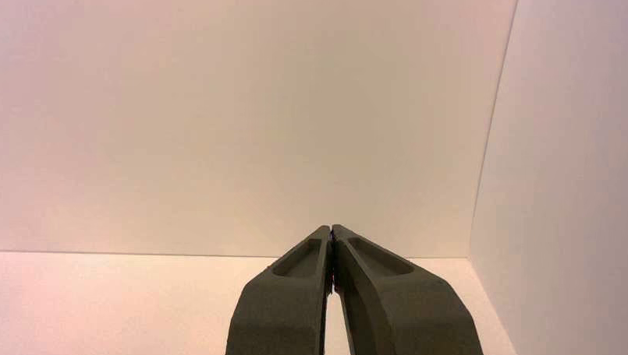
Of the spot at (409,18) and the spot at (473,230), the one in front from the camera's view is the spot at (409,18).
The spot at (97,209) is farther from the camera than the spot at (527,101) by 14.3 centimetres.
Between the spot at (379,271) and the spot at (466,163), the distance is 50.7 centimetres.
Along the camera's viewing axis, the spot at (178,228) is 59.5 centimetres out.
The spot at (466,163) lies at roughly 54.1 centimetres from the camera.
